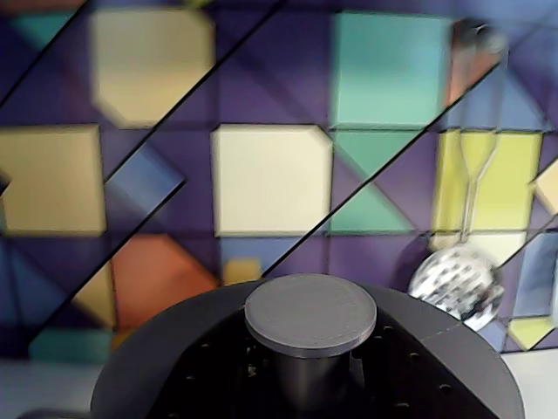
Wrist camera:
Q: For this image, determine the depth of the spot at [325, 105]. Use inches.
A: Close to 11.1 inches.
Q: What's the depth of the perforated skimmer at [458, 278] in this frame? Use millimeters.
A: Looks like 304 millimeters.
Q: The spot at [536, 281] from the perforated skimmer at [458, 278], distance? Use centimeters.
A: The distance is about 6.0 centimeters.
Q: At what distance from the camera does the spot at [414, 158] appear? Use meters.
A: I'd say 0.296 meters.
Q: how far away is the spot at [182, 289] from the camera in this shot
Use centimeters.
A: Roughly 30.6 centimeters.
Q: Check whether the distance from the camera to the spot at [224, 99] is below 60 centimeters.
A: yep
